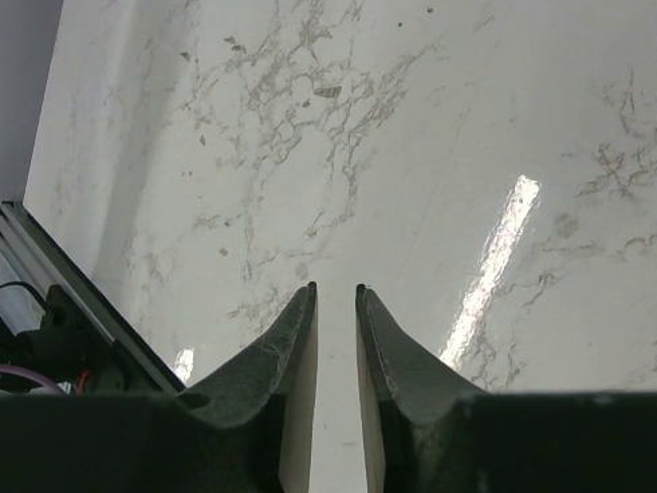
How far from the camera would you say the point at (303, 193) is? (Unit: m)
0.40 metres.
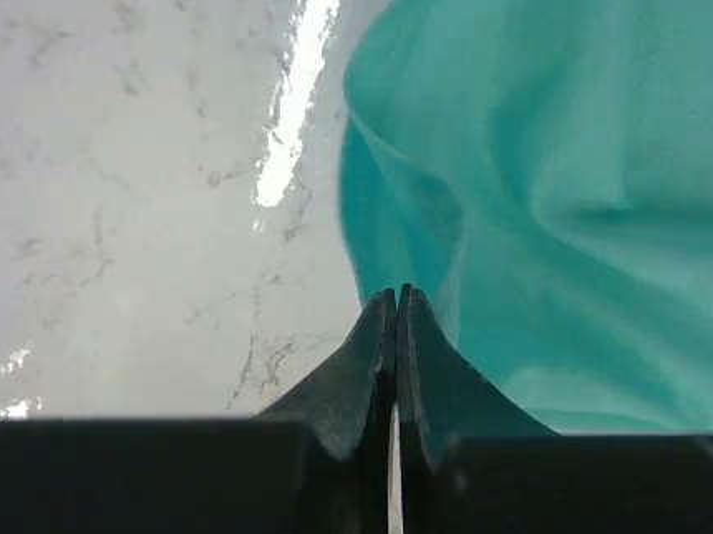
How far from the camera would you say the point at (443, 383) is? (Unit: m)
0.09 metres.
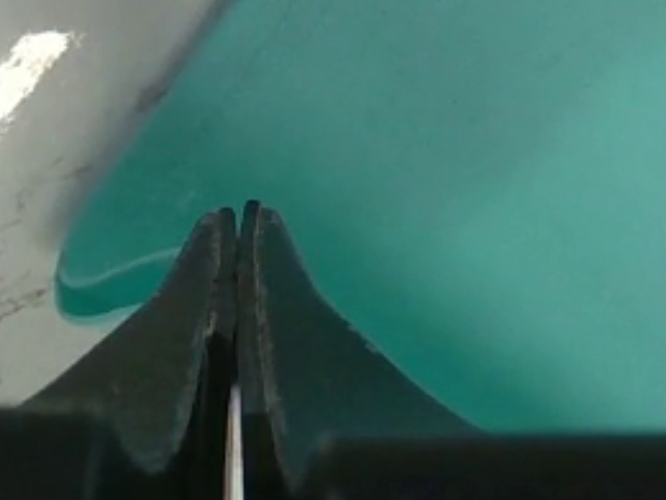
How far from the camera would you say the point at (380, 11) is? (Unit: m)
0.19 metres.
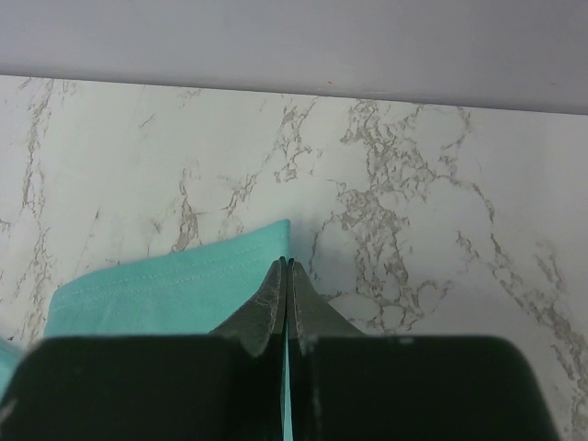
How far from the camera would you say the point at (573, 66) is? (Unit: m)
0.12 metres.
